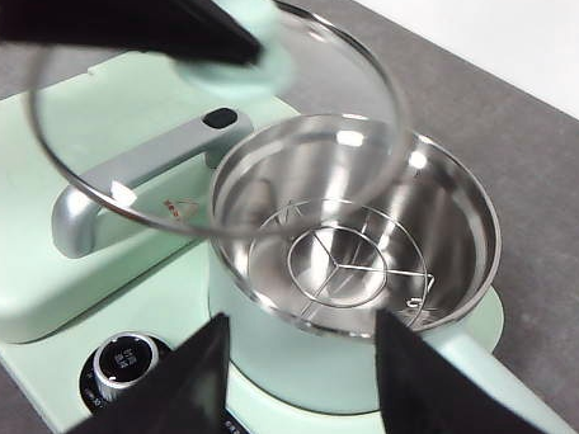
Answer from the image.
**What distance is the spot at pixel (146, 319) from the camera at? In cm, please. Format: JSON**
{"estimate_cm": 34.7}

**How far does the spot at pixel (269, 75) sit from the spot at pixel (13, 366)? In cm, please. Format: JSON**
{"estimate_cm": 22.9}

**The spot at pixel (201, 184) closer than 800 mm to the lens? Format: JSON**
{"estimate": true}

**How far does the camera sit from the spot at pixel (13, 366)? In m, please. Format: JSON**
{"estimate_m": 0.321}

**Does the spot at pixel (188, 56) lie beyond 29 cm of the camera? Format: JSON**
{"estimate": false}

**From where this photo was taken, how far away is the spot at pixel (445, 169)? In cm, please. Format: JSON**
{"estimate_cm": 34.0}

